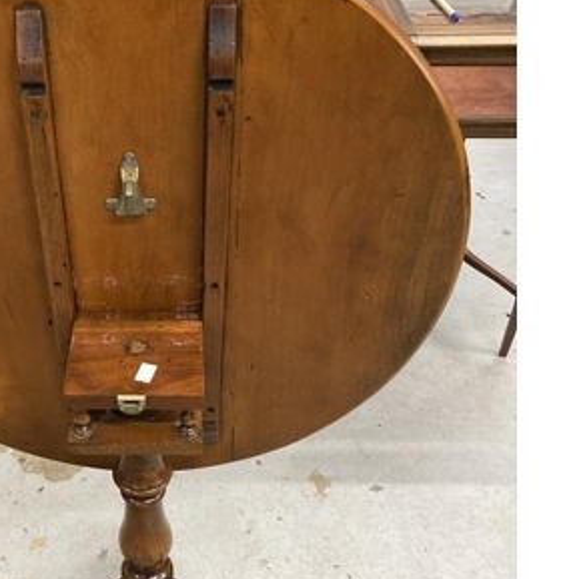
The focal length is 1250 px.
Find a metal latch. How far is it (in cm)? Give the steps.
Position in the image: (129, 191)
Endpoints: (129, 153), (133, 217)
Size in pixels = √((133 - 129)² + (217 - 153)²) = 64 px
Real size ≈ 7.3 cm
Depth = focal length × real size / size in pixels = 1250 × 7.3 / 64 = 142.6 cm
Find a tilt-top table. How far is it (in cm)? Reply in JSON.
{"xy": [141, 223], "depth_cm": 147.0}
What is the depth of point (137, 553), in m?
1.896
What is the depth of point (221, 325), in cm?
153.1
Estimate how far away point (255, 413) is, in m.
1.642
